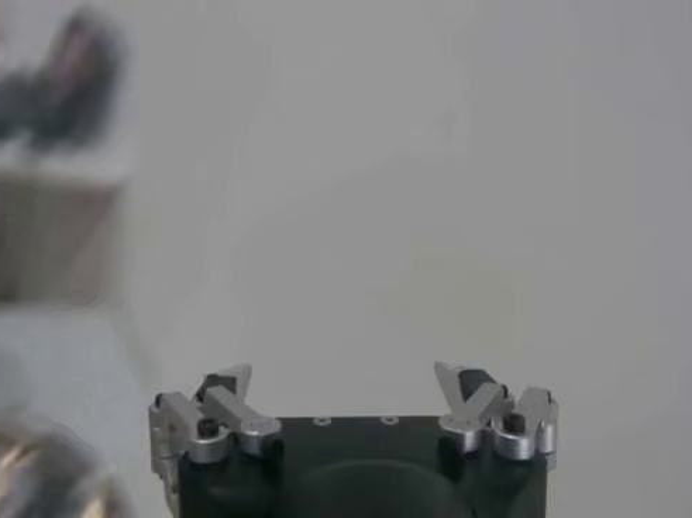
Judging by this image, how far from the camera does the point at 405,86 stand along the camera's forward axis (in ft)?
1.51

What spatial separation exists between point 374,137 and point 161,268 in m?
0.47

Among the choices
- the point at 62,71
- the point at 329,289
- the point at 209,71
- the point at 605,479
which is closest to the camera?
the point at 605,479

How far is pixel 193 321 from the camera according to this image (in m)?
0.69

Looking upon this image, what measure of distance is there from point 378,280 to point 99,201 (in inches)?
31.78

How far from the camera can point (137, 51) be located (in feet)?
3.13

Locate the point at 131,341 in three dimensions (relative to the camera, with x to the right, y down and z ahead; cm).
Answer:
(-38.6, 14.8, 82.0)

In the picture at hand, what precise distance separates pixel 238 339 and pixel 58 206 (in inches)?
34.23

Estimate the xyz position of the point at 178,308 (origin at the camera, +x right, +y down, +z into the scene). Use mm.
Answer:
(-264, 79, 721)

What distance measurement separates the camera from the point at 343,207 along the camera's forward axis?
505 mm

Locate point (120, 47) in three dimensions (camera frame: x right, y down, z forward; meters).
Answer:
(-0.507, -0.476, 1.025)

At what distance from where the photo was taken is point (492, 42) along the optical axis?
409 mm

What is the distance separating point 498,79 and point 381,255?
0.19m

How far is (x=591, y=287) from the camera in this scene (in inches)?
14.22

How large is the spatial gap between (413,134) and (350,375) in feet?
0.80

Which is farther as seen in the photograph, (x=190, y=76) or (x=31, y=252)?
(x=31, y=252)

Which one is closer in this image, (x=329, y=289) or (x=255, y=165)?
(x=329, y=289)

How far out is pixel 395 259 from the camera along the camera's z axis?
45.0cm

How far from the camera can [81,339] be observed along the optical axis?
79.9cm

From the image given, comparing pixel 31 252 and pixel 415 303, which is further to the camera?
pixel 31 252

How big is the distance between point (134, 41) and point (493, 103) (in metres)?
0.87

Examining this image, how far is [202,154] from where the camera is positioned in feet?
2.39

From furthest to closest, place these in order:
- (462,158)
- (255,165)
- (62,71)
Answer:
(62,71) > (255,165) > (462,158)
